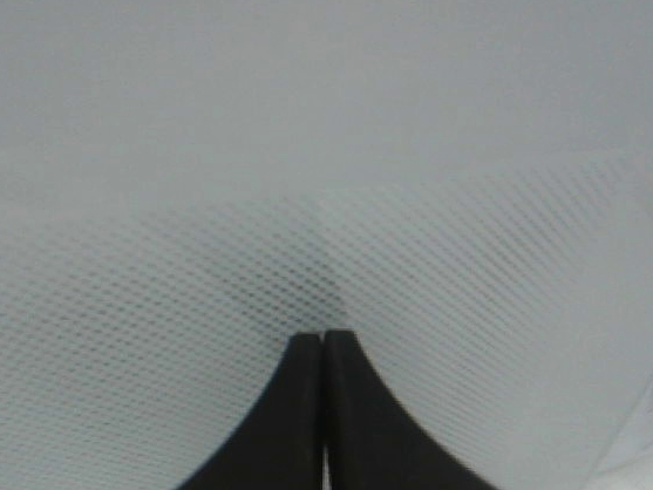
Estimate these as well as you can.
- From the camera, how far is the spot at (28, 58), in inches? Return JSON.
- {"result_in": 3.9}
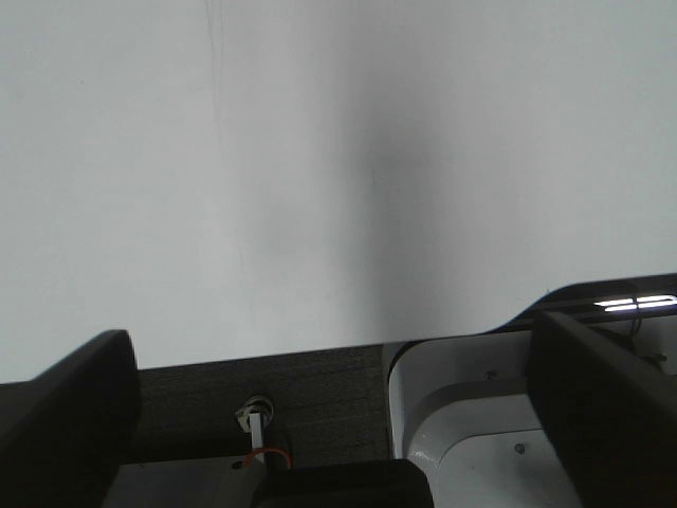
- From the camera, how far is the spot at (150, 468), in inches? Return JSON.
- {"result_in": 49.5}
